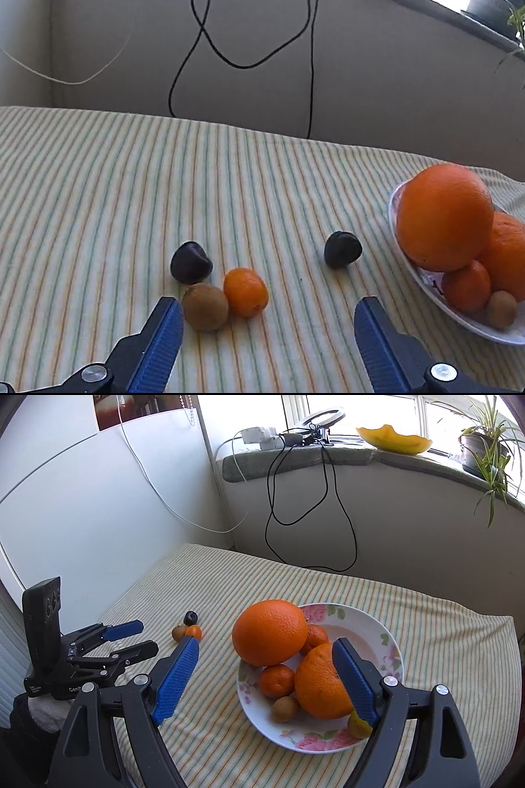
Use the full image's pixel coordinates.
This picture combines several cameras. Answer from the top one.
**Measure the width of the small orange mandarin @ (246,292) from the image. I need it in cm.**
2.3 cm

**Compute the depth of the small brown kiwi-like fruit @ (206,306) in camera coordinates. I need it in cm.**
17.4 cm

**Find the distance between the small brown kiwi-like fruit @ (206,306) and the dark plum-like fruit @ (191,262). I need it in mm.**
33 mm

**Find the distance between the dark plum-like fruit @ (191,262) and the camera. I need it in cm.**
19.8 cm

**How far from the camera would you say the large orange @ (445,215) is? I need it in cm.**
18.5 cm

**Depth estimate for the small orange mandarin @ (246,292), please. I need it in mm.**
187 mm

